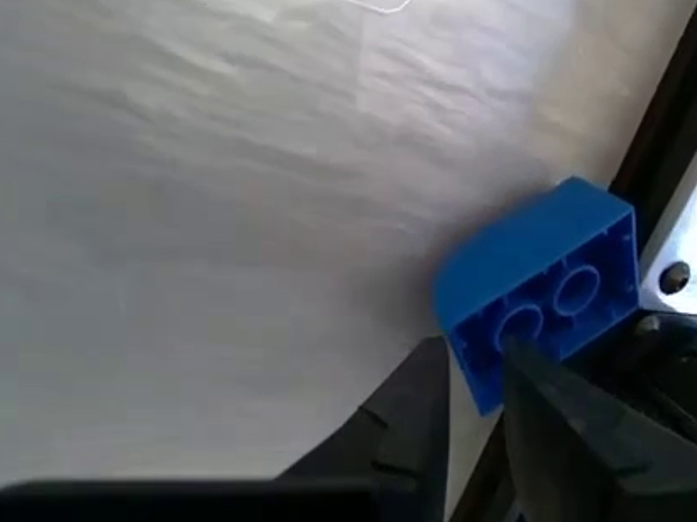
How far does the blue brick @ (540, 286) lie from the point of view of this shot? about 12.1 centimetres
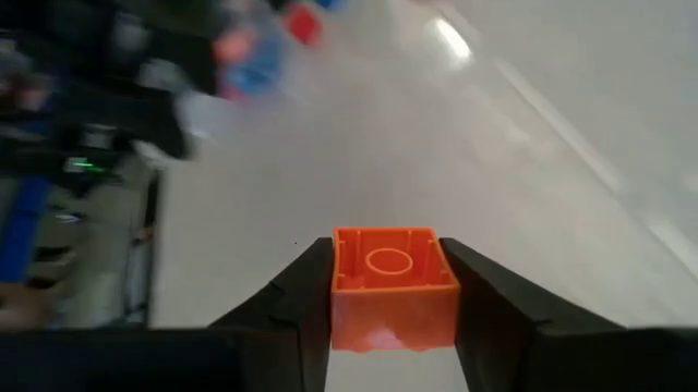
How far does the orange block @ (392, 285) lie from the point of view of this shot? about 9.2 centimetres
